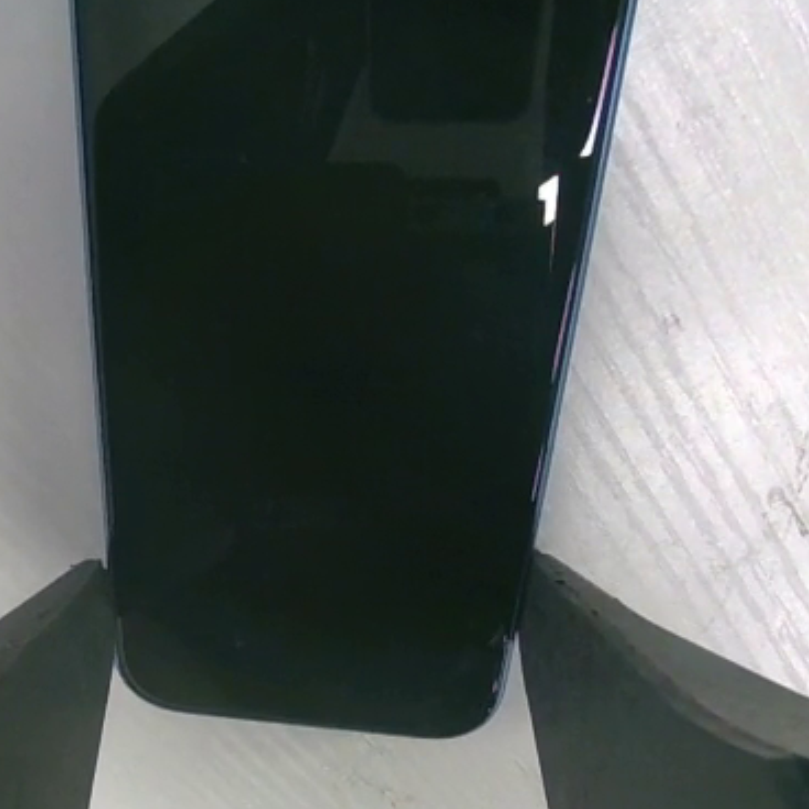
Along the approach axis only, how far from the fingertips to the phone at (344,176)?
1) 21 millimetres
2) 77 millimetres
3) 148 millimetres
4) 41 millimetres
1
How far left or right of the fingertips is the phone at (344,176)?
4 millimetres to the right.
